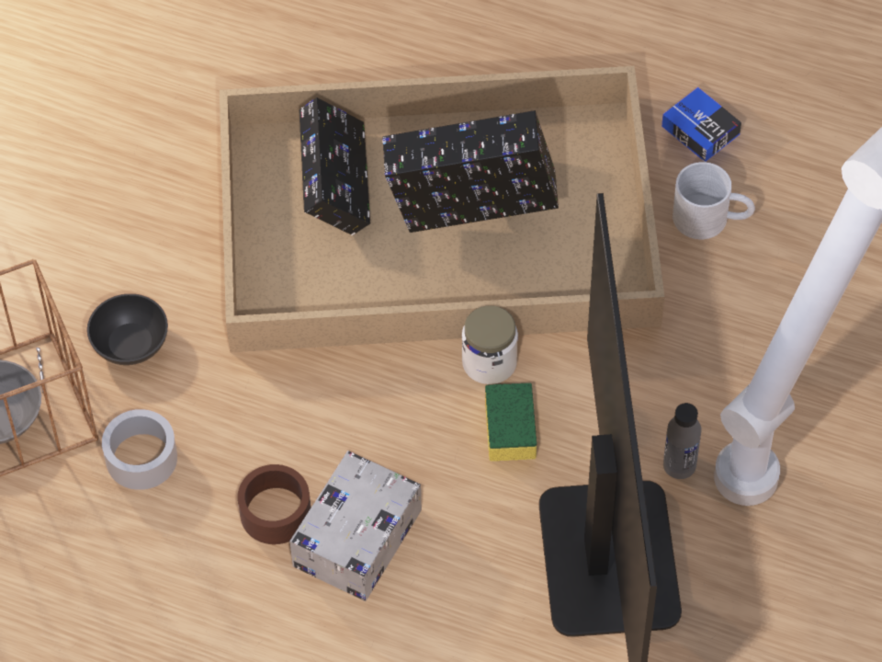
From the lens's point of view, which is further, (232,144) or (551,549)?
(232,144)

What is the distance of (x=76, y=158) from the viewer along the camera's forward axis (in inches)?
156.09

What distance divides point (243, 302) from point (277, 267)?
0.075 metres

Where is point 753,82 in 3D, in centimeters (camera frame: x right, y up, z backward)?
(46.1, 36.6, -402.9)

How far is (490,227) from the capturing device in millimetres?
3890

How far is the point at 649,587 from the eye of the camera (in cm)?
309.1

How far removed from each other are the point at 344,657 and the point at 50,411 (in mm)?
506

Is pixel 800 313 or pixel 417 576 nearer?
pixel 800 313

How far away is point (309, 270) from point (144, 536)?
469 millimetres

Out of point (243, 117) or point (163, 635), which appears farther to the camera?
point (243, 117)

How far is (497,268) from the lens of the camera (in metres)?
3.852

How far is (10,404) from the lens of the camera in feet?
12.262

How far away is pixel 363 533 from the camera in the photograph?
3548 mm

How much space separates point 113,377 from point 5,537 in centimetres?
27.9

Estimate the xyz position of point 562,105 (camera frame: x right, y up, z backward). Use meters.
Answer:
(0.178, 0.330, -4.002)

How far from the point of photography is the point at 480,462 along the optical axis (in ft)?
12.094

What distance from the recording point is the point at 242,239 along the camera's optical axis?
3.882 m

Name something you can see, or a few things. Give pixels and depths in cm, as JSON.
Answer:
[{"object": "mug", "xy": [705, 200], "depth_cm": 391.0}, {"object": "box", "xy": [356, 525], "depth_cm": 355.4}]
